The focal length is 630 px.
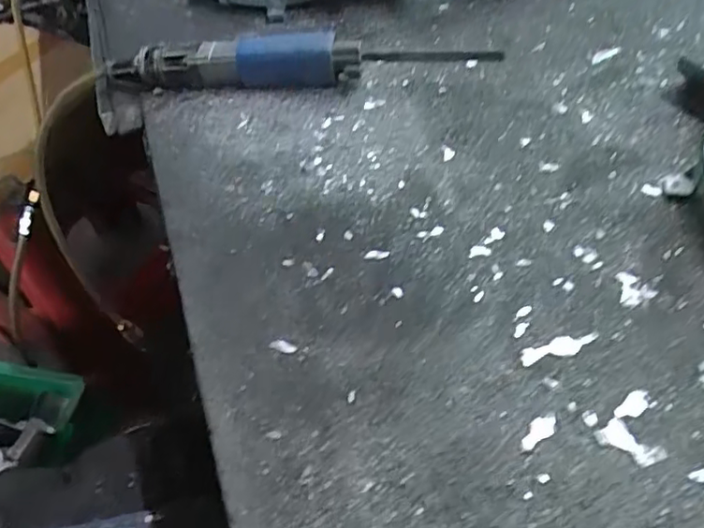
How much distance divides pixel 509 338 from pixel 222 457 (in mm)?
153

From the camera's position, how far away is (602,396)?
297 millimetres

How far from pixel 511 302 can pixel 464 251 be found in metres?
0.042

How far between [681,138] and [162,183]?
336 millimetres

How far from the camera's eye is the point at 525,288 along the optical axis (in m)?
0.339

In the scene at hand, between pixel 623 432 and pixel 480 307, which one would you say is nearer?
pixel 623 432

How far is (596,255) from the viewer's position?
13.68 inches

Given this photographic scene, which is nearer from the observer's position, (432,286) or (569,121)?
(432,286)

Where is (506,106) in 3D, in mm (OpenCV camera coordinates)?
(106, -109, 435)

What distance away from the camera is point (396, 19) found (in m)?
0.540

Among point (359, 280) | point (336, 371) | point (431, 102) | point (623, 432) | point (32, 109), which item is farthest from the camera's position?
point (32, 109)

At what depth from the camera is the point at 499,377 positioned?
1.013ft

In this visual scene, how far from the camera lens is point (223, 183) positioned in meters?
0.407

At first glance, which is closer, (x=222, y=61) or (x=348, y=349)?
(x=348, y=349)

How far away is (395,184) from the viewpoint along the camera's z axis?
0.395m

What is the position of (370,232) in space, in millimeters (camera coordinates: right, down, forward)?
(11, -19, 375)

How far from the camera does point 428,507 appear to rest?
0.274 meters

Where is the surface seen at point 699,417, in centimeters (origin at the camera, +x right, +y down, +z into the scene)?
(15.9, 7.0, 28.8)

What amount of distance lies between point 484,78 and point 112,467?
0.367 metres

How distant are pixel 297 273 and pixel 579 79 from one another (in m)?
0.247

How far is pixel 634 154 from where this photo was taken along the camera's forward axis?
39.3 centimetres

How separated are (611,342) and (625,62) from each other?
23.6cm

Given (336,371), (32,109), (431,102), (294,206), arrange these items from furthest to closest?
(32,109)
(431,102)
(294,206)
(336,371)
